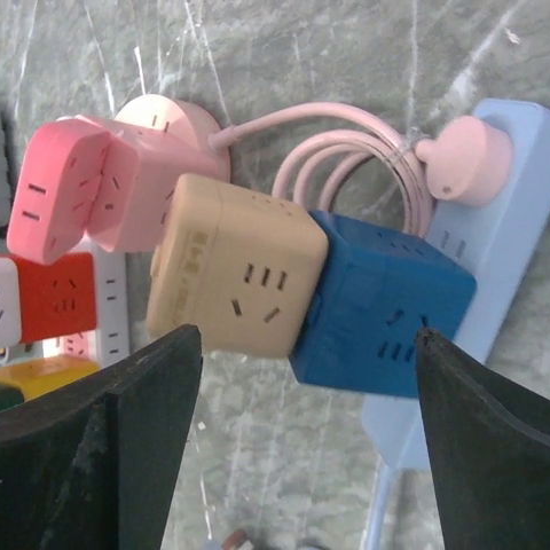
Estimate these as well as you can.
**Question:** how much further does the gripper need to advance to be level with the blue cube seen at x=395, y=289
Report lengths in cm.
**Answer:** 3.6 centimetres.

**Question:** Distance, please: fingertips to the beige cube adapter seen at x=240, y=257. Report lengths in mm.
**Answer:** 44 millimetres.

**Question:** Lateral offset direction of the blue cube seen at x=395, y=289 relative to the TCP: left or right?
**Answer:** Right.

